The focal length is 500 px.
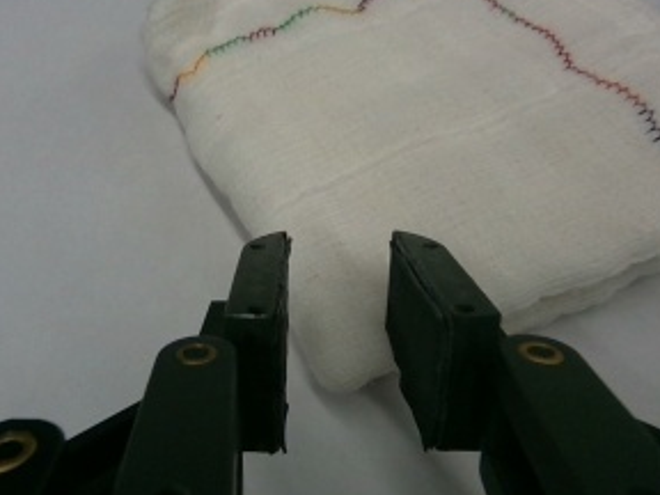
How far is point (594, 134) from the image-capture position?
13.6cm

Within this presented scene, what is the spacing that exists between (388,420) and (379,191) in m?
0.054

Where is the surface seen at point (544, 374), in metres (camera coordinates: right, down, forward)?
(0.027, 0.016, 0.064)

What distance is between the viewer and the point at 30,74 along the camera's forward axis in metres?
0.176

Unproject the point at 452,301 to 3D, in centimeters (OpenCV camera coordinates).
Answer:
(1.7, 0.8, 7.3)

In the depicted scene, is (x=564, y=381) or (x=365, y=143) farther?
(x=365, y=143)

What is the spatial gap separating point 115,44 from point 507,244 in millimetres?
157

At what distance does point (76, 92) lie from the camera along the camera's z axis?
0.170m

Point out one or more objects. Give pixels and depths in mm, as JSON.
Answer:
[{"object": "cloth", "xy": [452, 113], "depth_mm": 139}]

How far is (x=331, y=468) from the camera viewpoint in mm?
112

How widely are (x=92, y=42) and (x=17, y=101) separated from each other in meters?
0.036

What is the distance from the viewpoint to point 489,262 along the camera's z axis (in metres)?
0.104

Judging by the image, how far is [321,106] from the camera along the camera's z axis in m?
0.145

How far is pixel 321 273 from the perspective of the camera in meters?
0.108

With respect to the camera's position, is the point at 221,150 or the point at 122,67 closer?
the point at 221,150

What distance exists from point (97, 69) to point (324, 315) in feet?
0.445

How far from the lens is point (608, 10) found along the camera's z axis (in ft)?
0.524

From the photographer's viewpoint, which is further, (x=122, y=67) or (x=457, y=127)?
(x=122, y=67)
